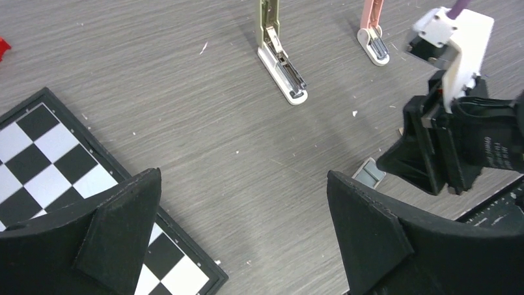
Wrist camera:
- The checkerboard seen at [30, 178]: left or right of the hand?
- Left
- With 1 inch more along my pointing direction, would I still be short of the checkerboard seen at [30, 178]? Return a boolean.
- True
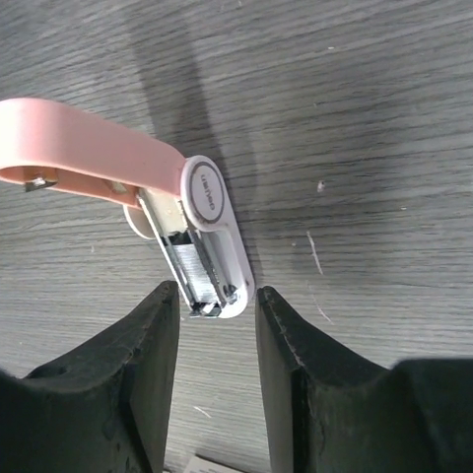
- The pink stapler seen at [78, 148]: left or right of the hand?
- Left
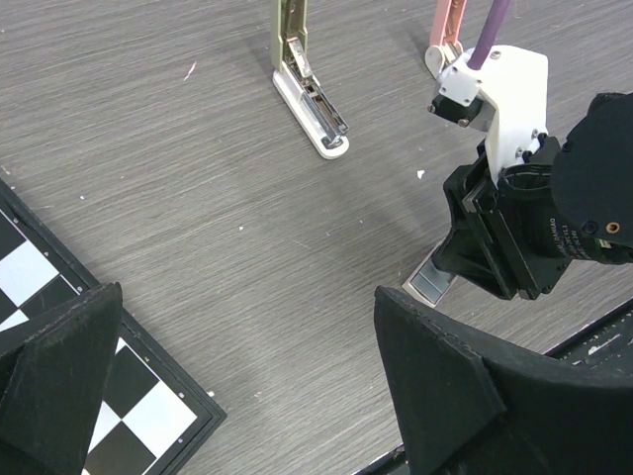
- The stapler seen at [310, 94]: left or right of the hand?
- Right
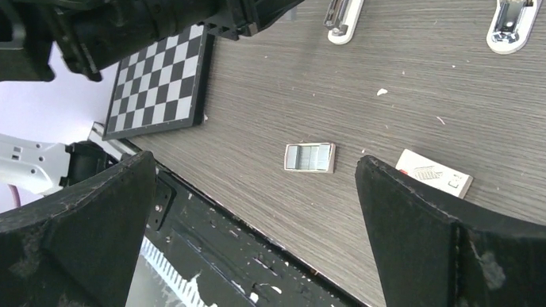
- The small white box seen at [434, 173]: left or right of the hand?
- Right
